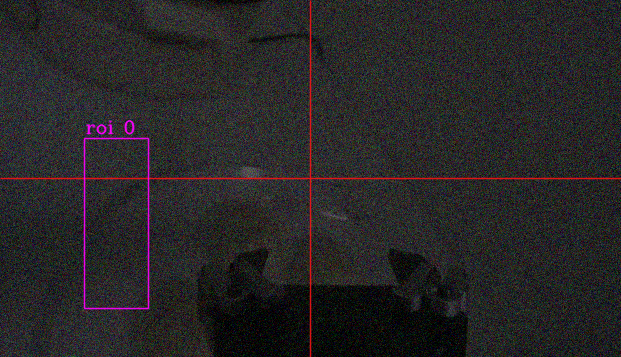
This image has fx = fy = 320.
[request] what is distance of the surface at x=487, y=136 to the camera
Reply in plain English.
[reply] Relative to the camera, the surface at x=487, y=136 sits at a depth of 0.439 m.
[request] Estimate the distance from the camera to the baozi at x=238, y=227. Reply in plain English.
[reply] The camera is separated from the baozi at x=238, y=227 by 0.338 m.
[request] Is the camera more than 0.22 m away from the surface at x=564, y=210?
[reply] yep
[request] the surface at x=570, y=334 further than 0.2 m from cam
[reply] yep
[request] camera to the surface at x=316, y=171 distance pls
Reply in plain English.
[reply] The surface at x=316, y=171 is at a depth of 0.433 m.
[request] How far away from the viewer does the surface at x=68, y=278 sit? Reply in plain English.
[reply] The surface at x=68, y=278 appears at a camera distance of 0.239 m.
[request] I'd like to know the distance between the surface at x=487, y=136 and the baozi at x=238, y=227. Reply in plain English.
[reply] The baozi at x=238, y=227 lies at a distance from the surface at x=487, y=136 of about 0.355 m.
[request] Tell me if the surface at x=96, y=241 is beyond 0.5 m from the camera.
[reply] nope
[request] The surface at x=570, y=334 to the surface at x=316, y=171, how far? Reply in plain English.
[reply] Straight-line distance, the surface at x=570, y=334 to the surface at x=316, y=171: 0.378 m.
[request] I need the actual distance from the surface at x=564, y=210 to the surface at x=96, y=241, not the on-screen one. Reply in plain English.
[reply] A string stretched from the surface at x=564, y=210 to the surface at x=96, y=241 would measure 0.494 m.
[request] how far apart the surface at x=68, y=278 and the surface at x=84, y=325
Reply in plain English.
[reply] Measured in 3D, the distance from the surface at x=68, y=278 to the surface at x=84, y=325 is 0.037 m.
